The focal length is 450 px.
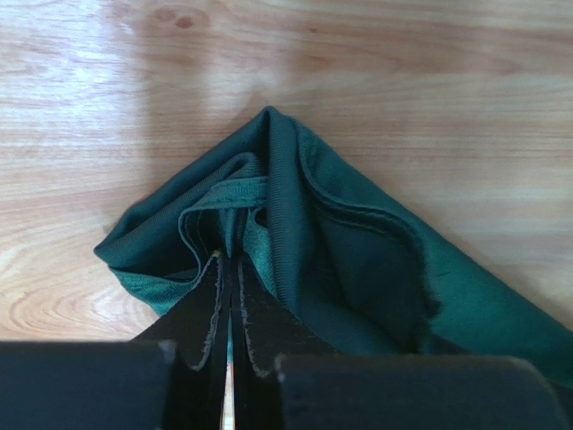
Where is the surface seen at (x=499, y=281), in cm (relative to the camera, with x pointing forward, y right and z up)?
(18.8, 8.4, -2.6)

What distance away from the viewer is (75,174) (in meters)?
0.131

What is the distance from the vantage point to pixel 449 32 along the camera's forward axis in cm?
13.3

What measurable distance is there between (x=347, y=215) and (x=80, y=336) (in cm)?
11.4

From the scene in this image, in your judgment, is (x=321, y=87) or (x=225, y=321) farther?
(x=321, y=87)

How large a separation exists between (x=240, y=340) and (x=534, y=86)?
0.418ft

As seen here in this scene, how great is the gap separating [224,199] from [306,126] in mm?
36

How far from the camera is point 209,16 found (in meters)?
0.116

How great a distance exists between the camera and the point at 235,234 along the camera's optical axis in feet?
0.425

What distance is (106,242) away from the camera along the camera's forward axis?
13.9 centimetres

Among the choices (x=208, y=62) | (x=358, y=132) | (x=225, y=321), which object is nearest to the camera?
(x=225, y=321)

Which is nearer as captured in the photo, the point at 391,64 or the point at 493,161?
the point at 391,64

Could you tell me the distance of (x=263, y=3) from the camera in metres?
0.118

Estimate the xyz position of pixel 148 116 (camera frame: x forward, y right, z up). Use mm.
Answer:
(127, -41, 29)

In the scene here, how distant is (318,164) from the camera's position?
135 mm

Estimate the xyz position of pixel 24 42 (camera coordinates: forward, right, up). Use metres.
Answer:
(0.109, -0.069, 0.046)

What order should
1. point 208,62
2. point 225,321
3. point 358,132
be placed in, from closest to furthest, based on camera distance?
point 225,321, point 208,62, point 358,132

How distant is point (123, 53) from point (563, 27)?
129mm

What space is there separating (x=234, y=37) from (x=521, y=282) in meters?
0.155

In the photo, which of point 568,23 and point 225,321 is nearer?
point 225,321

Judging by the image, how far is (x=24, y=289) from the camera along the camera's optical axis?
15.0cm

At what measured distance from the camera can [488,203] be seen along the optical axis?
0.560 ft

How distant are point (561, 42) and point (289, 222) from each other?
0.100 meters
